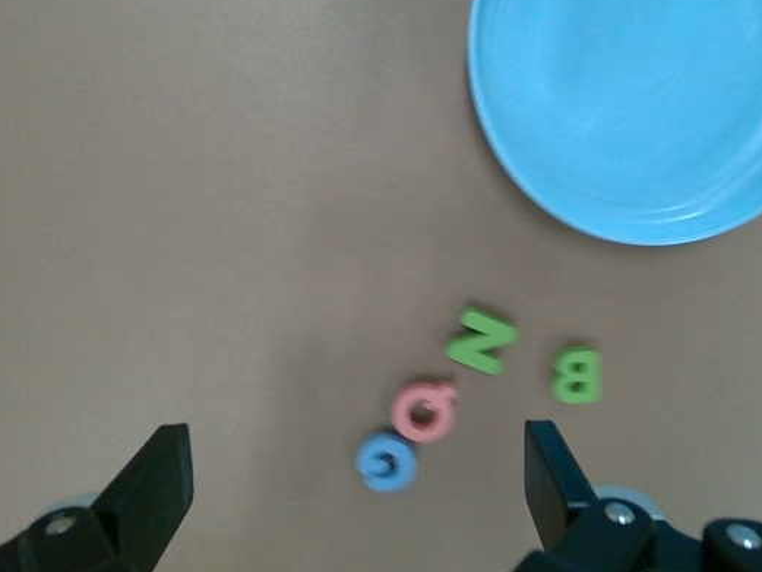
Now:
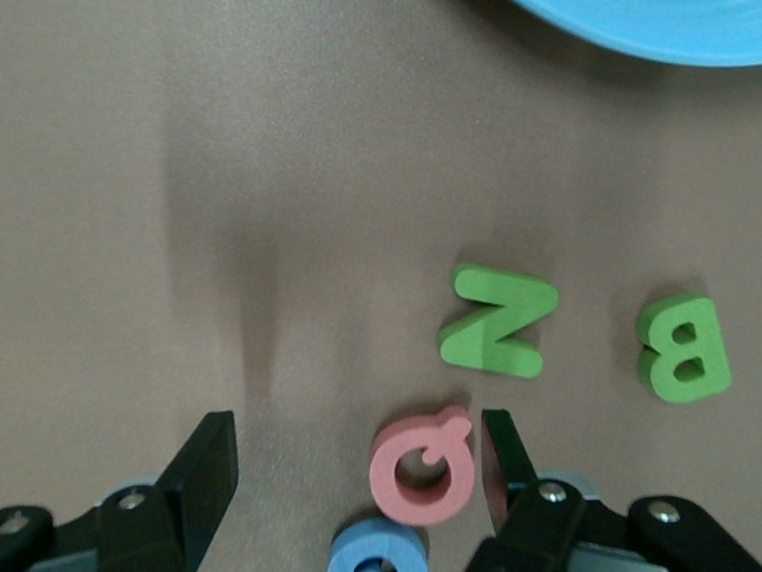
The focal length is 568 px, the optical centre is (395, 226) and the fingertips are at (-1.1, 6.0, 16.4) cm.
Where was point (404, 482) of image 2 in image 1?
[410, 416]
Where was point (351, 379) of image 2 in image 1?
[392, 354]
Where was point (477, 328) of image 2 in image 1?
[469, 343]
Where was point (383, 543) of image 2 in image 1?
[393, 446]
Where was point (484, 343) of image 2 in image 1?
[471, 351]
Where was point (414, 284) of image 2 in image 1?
[440, 312]
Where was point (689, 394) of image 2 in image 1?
[574, 399]
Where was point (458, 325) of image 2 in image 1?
[459, 339]
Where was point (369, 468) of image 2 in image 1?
[391, 404]
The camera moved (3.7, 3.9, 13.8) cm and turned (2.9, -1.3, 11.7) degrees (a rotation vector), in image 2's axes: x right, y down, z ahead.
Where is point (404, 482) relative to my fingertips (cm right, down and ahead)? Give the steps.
Match in image 1: (410, 416)
Lens distortion: small
Corrected for the turn = (410, 416) rotated by (-2.9, 1.3, -11.7) degrees = (465, 440)
Disparity in x = 465 − 404 = 61 px
Pixels from centre = 465 − 395 = 70 px
Depth = (focal length × move right − pixels from centre × move ahead) / disparity = (568 × 3.7 − 70 × 13.8) / 61 = (2101.6 − 966) / 61 = 1135.6 / 61 = 18.6 cm
Right of the camera = (x − centre x) × depth / focal length = (404 − 395) × 18.6 / 568 = 0.3 cm
Down from the camera = (y − centre y) × depth / focal length = (482 − 226) × 18.6 / 568 = 8.4 cm
Offset = (right, down, depth) − fingertips = (0.3, 8.4, 18.6) − (-1.1, 6.0, 16.4) = (1.4, 2.4, 2.2) cm
Would closing now pinch that exact spot? no
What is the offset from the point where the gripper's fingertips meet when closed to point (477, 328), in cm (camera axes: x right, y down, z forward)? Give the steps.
Match in image 1: (469, 343)
Lens distortion: small
Corrected for the turn = (469, 343) rotated by (-2.9, 1.3, -11.7) degrees = (508, 354)
Disparity in x = 508 − 477 = 31 px
Pixels from centre = 508 − 395 = 113 px
Depth = (focal length × move right − pixels from centre × move ahead) / disparity = (568 × 3.7 − 113 × 13.8) / 31 = (2101.6 − 1559.4) / 31 = 542.2 / 31 = 17.5 cm
Right of the camera = (x − centre x) × depth / focal length = (477 − 395) × 17.5 / 568 = 2.5 cm
Down from the camera = (y − centre y) × depth / focal length = (328 − 226) × 17.5 / 568 = 3.1 cm
Offset = (right, down, depth) − fingertips = (2.5, 3.1, 17.5) − (-1.1, 6.0, 16.4) = (3.6, -2.9, 1.1) cm
Would closing now pinch that exact spot? no
